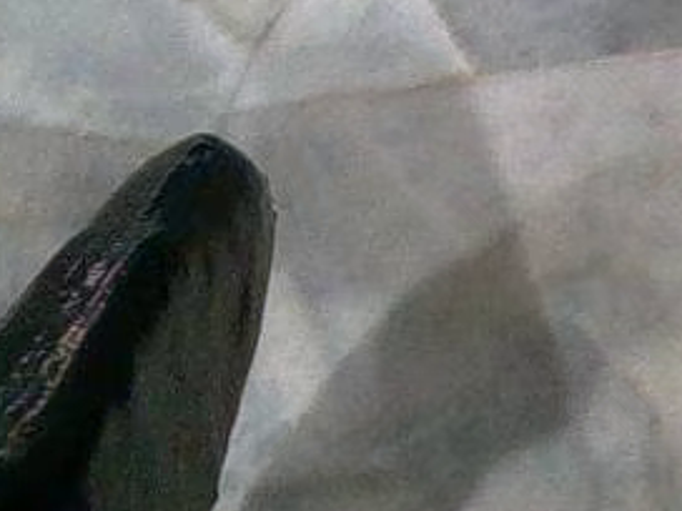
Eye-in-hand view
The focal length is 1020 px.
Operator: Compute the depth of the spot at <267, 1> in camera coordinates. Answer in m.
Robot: 0.704 m
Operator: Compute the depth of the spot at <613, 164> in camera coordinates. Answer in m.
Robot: 0.631 m
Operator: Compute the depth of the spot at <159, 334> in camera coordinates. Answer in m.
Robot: 0.072 m
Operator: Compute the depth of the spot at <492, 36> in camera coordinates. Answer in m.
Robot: 0.658 m
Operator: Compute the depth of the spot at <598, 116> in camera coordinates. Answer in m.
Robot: 0.636 m
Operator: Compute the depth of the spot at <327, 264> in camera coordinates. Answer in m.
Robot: 0.676 m
